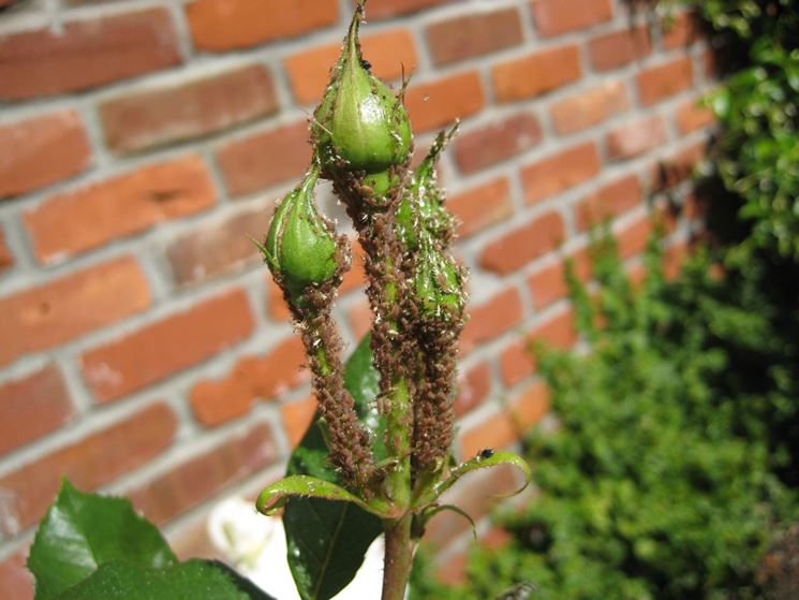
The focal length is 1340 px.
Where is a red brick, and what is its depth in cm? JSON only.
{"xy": [118, 207], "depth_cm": 133.4}
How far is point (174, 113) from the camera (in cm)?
137.5
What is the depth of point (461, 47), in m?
1.718
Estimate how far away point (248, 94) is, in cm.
145.0
